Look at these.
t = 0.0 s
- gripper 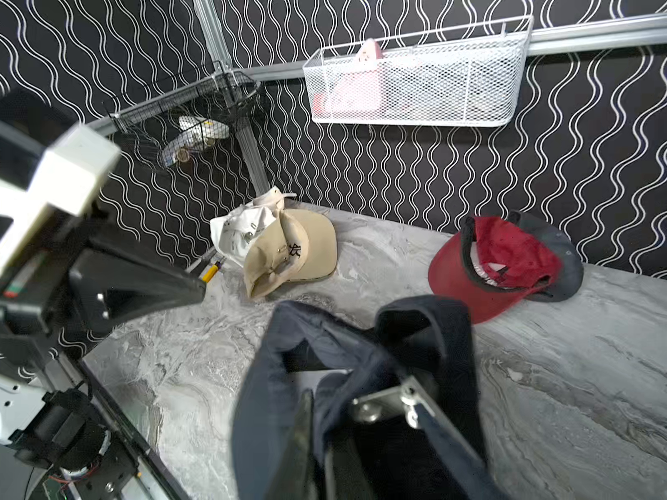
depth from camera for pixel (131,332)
0.665m
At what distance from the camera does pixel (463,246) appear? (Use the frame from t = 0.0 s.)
0.596m
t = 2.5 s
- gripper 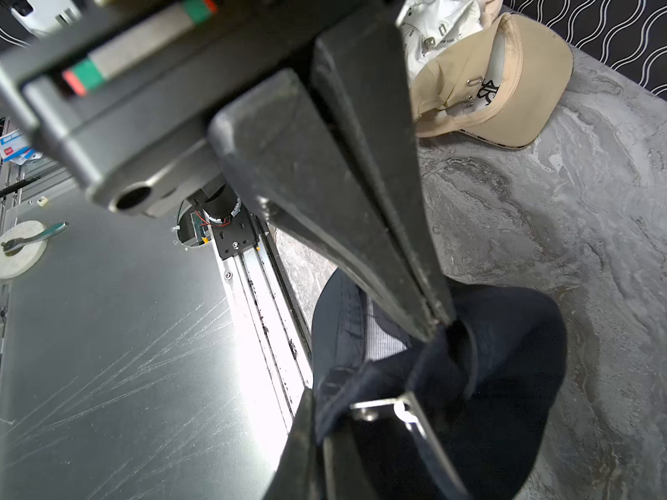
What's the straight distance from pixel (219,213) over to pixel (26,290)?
0.405m
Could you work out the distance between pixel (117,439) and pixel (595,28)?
1.070m
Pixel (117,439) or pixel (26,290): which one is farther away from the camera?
pixel (26,290)
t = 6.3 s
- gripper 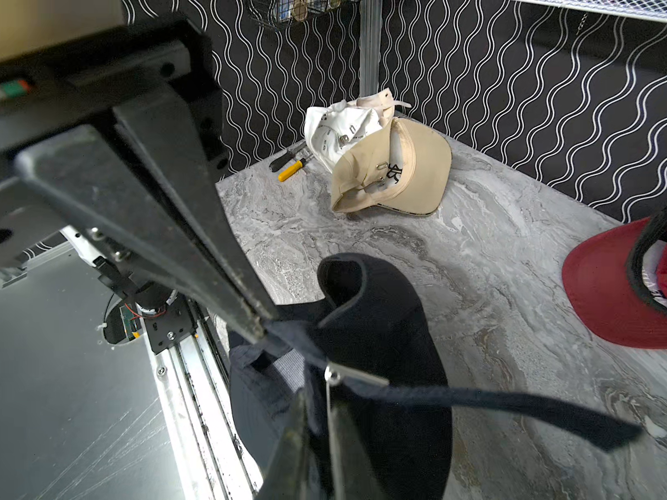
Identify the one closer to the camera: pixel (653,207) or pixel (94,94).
pixel (94,94)
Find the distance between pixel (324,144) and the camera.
0.685m
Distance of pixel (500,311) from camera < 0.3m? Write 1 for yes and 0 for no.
0
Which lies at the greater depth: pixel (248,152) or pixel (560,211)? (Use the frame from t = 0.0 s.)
pixel (248,152)
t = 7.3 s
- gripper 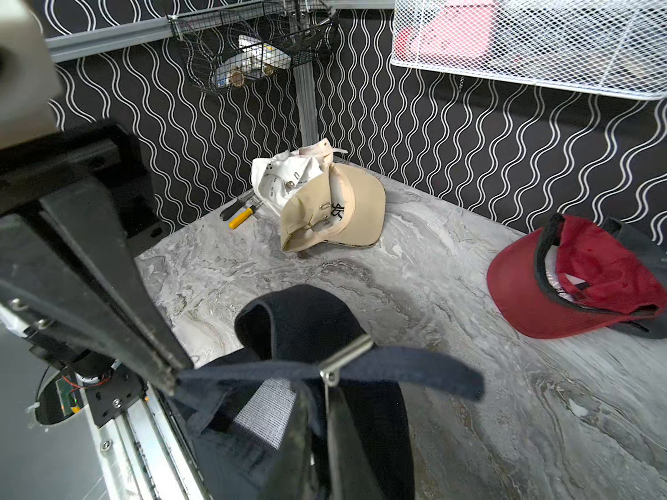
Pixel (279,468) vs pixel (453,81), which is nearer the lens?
pixel (279,468)
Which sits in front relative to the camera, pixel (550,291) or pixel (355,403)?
pixel (355,403)
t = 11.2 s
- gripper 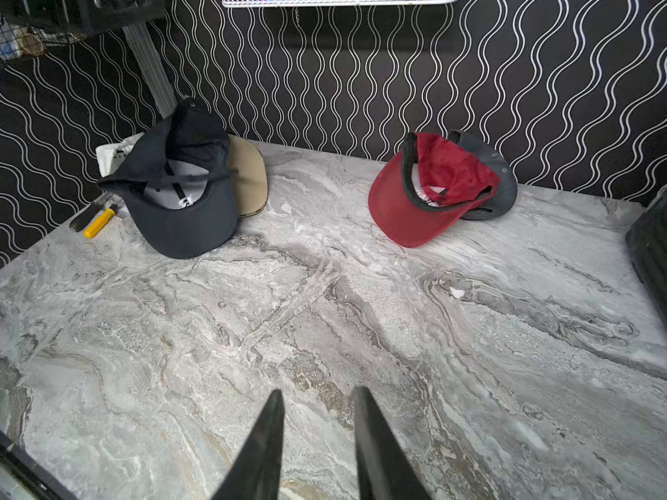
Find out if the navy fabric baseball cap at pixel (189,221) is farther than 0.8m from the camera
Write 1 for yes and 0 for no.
0
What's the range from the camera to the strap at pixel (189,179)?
0.515m
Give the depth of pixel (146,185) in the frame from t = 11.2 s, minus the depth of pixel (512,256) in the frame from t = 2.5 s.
0.068m
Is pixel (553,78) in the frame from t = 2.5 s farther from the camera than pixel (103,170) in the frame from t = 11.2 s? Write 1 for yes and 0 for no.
0
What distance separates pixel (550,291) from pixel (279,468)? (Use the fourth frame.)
0.560m
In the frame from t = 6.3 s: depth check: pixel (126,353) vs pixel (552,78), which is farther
pixel (552,78)
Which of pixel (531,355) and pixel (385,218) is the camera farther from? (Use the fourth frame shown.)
pixel (385,218)
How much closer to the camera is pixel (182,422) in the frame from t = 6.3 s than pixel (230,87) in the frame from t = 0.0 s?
0.439m
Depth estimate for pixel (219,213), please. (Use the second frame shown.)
0.496m
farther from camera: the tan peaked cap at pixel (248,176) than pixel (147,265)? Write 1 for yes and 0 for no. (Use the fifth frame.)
1
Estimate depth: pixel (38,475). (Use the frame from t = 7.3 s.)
0.365m
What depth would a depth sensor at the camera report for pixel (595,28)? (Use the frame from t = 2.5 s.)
0.567m
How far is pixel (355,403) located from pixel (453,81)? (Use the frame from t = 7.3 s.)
0.696m
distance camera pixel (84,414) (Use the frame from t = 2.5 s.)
0.409m
